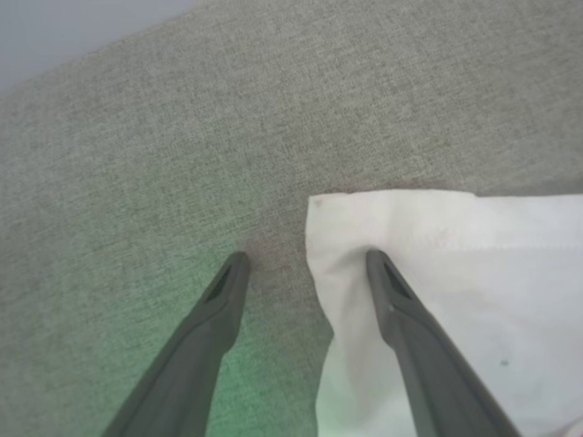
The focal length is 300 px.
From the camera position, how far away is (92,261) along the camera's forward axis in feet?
0.37

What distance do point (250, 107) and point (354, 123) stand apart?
0.127 ft

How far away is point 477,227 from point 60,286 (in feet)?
0.49

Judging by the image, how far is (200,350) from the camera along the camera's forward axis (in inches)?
2.73

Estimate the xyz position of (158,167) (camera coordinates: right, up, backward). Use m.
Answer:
(-0.049, 0.019, -0.113)

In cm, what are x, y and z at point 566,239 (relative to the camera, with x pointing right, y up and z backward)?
(9.4, -0.7, -9.2)

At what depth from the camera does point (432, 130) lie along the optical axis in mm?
105

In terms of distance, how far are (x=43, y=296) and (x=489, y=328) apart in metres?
0.16

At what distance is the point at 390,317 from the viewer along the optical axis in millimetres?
76

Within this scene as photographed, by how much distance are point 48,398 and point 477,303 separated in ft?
0.52

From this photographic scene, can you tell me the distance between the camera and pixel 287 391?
10.2 centimetres

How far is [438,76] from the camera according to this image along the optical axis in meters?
0.11

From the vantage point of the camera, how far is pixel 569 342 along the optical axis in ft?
0.29

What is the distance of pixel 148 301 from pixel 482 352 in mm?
118

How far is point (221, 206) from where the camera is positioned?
4.35 inches

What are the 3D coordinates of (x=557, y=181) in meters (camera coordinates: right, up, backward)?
(0.097, 0.014, -0.099)

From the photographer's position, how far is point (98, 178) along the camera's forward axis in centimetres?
11.4
